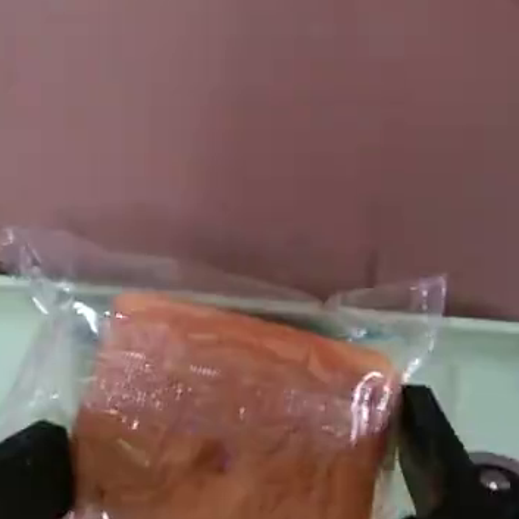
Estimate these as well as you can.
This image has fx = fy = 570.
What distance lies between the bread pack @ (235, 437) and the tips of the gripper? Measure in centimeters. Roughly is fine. That's about 3 centimeters.
